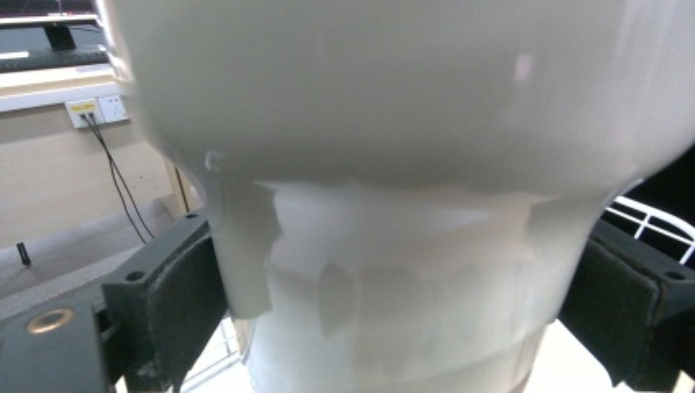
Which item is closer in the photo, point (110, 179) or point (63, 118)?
point (63, 118)

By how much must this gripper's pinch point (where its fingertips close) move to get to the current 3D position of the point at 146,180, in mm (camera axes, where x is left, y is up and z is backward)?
(794, 70, -1267)

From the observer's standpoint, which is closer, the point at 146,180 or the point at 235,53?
the point at 235,53

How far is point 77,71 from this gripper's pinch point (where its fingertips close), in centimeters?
147.7

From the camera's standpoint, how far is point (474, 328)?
62mm

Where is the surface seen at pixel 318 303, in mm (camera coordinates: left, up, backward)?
(5, -18, -60)

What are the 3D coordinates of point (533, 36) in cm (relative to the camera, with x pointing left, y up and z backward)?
(-2.0, 1.7, -3.8)

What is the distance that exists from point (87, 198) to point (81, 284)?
1.333 ft

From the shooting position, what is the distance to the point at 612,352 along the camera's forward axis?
71 mm

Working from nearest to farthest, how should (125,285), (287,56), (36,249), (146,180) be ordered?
(287,56) < (125,285) < (146,180) < (36,249)

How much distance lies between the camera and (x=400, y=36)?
3.8cm

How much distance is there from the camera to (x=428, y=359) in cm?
6.5

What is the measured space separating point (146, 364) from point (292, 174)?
0.048 meters

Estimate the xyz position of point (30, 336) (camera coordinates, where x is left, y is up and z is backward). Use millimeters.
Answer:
(49, -22, -55)

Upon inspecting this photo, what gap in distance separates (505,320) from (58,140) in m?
1.460

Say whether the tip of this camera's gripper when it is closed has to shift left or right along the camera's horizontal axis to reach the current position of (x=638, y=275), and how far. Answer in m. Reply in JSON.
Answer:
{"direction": "right", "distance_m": 0.044}

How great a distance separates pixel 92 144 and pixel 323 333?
144.9cm

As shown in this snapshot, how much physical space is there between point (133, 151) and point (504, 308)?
4.912 feet

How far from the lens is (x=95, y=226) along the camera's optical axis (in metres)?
1.720

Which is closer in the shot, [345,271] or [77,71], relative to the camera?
[345,271]

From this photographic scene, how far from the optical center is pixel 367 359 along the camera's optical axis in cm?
6.4

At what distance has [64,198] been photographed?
4.036ft

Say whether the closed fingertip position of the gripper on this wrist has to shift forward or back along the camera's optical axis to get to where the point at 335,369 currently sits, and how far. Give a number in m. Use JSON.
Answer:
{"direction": "back", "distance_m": 0.047}

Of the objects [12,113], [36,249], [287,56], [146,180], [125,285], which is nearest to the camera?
[287,56]

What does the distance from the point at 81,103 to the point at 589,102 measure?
4.664ft

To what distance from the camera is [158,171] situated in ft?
4.578

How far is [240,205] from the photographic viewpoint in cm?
5.5
